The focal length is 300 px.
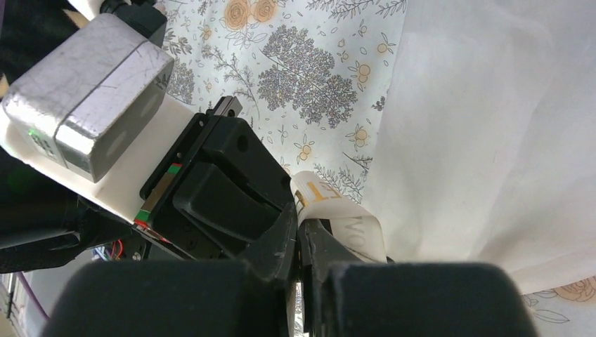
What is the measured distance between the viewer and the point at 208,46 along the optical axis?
15.01 inches

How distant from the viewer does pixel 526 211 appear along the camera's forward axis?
202 mm

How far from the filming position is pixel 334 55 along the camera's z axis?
0.296m

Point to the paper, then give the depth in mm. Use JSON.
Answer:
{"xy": [492, 140], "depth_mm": 193}

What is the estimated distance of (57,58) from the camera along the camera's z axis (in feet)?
0.284

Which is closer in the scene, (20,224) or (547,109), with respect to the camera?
(20,224)

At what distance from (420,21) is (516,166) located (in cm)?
11.2

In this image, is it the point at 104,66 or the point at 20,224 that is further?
the point at 20,224

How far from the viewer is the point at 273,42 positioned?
0.332m

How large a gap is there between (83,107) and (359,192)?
0.789ft

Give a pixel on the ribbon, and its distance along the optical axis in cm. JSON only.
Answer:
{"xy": [327, 197], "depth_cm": 12.4}

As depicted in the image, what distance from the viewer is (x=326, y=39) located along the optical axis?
30.0 cm

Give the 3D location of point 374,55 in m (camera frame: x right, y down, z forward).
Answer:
(0.067, -0.106, 0.277)

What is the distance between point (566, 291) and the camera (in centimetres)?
21.7

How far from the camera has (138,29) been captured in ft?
0.331

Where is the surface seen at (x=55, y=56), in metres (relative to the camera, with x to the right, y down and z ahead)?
(-0.071, -0.033, 0.087)

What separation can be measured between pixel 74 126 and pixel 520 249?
25.3cm

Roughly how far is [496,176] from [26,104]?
0.227m

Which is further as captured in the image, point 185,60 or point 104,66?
point 185,60
